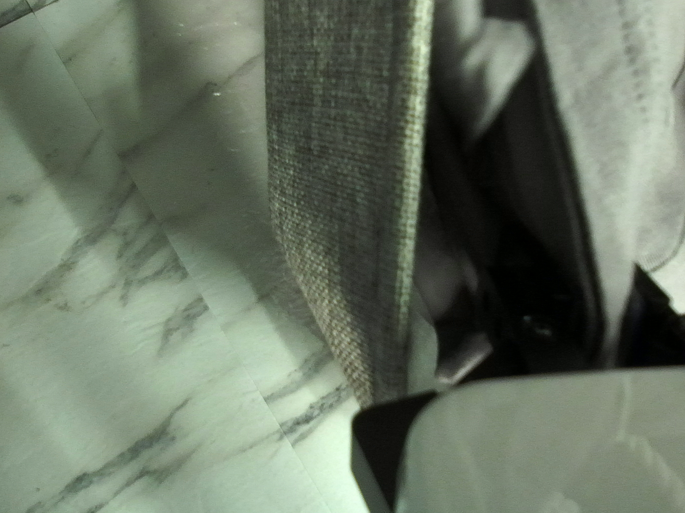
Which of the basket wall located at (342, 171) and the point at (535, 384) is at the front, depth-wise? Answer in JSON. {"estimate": "point at (535, 384)"}
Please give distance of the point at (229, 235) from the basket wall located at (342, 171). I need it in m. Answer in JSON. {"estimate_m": 0.123}
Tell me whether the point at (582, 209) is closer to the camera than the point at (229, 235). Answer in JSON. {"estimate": true}
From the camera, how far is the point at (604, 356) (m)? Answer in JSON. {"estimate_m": 0.124}
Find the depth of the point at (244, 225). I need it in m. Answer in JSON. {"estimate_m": 0.227}
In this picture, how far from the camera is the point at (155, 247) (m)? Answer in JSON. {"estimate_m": 0.224}
